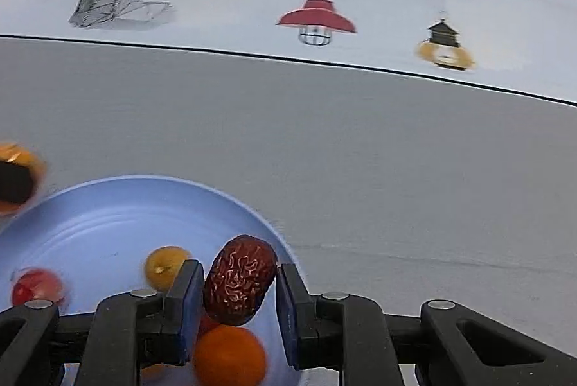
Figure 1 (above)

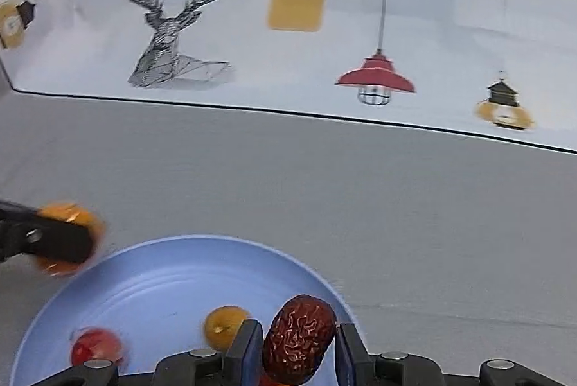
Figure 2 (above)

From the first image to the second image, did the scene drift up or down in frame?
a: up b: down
b
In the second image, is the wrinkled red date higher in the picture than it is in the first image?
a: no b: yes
a
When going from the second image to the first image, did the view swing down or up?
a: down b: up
a
